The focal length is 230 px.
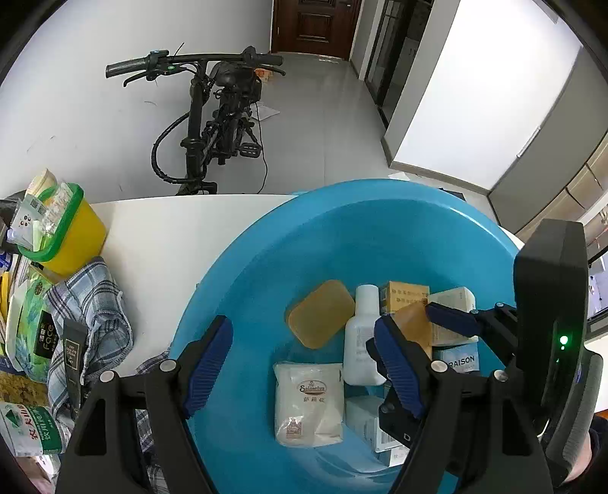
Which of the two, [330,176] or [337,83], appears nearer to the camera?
[330,176]

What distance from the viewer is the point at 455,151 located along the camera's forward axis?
1.216 meters

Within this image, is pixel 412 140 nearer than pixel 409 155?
Yes

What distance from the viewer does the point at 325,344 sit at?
0.655 ft

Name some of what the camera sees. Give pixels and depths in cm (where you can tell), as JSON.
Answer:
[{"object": "plaid cloth", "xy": [91, 315]}, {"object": "bicycle", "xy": [213, 125], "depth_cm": 75.6}, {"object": "loose soap", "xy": [321, 314], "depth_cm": 19.9}, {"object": "white table", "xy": [171, 236], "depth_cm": 24.7}, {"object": "pouch", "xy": [308, 403], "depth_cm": 16.1}, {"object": "green lid", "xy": [62, 230]}]

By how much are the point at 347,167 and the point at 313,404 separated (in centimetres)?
144.2

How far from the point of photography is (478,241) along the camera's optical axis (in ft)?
0.585

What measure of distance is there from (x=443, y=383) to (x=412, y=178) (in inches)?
64.69

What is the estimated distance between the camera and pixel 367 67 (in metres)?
2.091

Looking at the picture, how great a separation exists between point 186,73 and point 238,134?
18.93 inches

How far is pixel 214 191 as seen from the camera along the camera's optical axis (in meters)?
0.745

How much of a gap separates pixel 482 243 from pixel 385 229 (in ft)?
0.344

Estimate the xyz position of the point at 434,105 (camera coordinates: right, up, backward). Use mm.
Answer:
(743, 854, -959)

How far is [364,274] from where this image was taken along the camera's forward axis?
21.7 centimetres

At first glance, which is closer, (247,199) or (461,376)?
(461,376)

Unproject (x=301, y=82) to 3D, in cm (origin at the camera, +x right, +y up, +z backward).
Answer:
(-2.1, 185.5, -198.9)

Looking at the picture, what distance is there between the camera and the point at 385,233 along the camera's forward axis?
193 mm

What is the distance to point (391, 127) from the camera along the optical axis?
1.395m
